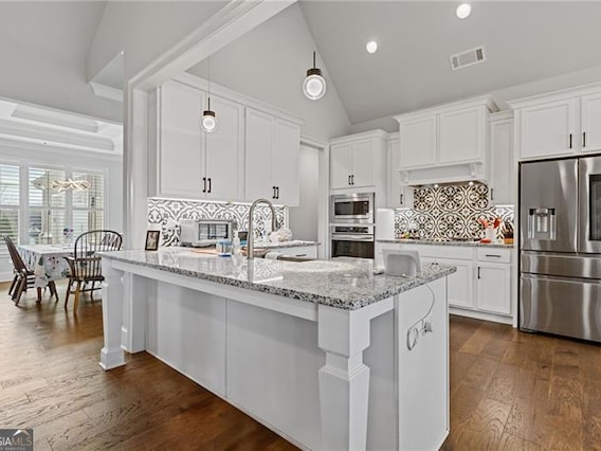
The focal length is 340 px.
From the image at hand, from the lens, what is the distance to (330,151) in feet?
18.3

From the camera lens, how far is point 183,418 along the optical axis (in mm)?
2011

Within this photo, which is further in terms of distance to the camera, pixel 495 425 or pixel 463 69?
pixel 463 69

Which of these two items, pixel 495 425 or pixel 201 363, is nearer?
pixel 495 425

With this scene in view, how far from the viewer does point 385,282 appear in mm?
1351

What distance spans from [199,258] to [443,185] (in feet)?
12.4

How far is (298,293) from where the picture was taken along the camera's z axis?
122 cm

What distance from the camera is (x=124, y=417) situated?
6.66ft

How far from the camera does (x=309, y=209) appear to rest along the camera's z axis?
19.3ft

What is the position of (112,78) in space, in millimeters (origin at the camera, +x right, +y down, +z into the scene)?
(-2351, -1837, 4300)

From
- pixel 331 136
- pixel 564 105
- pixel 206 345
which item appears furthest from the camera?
pixel 331 136

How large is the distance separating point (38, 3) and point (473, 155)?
517 cm

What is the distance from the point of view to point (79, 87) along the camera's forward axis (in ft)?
14.3

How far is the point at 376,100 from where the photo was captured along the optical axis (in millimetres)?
5446

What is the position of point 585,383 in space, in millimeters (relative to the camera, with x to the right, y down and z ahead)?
(2059, 1142, 2422)

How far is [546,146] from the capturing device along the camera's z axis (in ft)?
11.6

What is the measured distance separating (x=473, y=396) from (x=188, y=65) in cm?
322

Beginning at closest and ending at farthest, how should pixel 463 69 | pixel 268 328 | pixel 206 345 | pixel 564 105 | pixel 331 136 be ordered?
pixel 268 328 < pixel 206 345 < pixel 564 105 < pixel 463 69 < pixel 331 136

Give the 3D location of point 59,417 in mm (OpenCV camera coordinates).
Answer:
(-1414, 1129, 2023)

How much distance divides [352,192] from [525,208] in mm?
2316

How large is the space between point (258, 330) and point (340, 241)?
3.62m

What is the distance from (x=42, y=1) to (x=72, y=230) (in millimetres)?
4807

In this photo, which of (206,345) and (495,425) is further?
(206,345)
